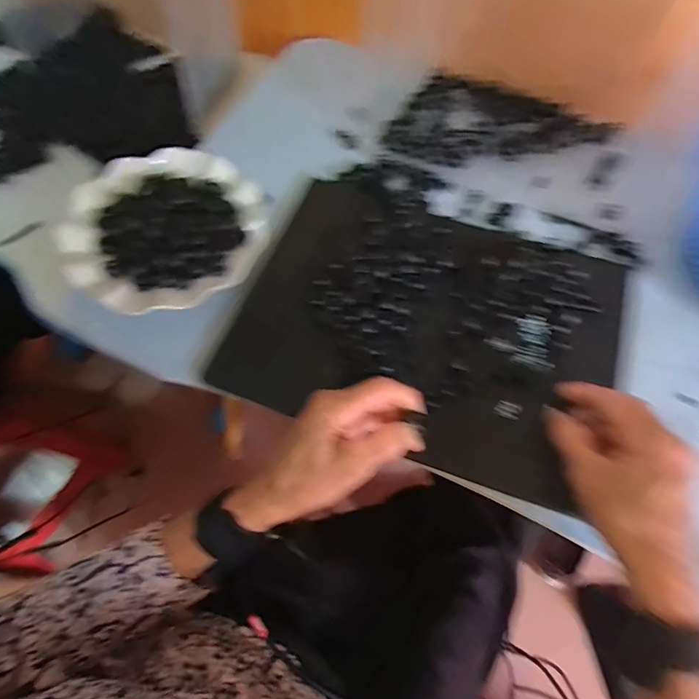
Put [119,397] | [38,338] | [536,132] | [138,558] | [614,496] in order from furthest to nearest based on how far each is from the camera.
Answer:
[119,397], [38,338], [536,132], [138,558], [614,496]

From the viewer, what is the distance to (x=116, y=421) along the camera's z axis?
89.5cm

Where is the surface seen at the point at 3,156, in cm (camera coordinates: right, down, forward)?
(-39.8, -22.1, 50.5)

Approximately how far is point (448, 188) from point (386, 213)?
87 millimetres

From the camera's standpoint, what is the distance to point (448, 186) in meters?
0.472

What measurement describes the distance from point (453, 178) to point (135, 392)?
2.404 ft

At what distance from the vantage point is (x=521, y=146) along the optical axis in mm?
476

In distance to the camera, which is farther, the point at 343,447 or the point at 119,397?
the point at 119,397

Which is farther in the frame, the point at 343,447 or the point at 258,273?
the point at 258,273

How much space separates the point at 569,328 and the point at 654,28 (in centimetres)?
31.7

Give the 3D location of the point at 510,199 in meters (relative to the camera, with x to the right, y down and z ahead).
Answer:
(0.170, -0.159, 0.458)

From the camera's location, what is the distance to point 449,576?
1.398 feet

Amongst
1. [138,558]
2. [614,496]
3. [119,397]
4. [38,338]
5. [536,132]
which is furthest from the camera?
[119,397]

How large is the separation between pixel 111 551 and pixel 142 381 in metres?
0.619

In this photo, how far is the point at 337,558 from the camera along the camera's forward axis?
0.495 metres

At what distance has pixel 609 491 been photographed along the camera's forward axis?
0.273 m

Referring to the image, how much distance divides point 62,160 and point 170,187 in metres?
0.279

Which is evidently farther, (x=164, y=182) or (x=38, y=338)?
(x=38, y=338)

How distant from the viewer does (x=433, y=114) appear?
1.616ft

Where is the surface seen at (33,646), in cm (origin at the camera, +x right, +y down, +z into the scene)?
(-20.6, 19.3, 28.0)

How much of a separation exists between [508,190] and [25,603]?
0.547 metres

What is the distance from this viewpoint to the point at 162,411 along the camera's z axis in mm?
929

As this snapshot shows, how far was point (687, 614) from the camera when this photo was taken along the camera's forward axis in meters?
0.229
